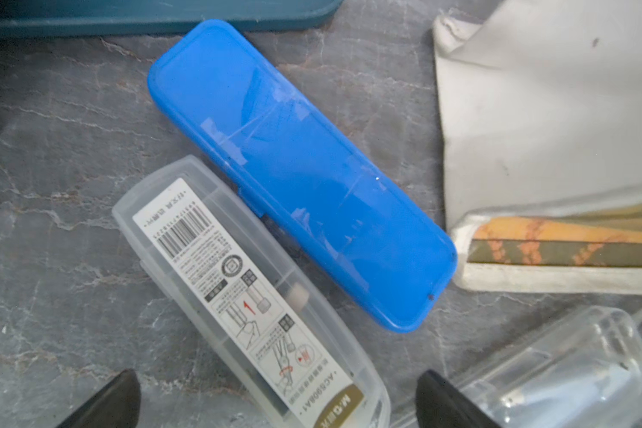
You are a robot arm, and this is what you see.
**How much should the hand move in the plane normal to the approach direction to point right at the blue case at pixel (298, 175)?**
0.8 cm to the right / 4.6 cm up.

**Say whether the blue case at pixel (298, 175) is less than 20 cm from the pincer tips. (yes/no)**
Yes.

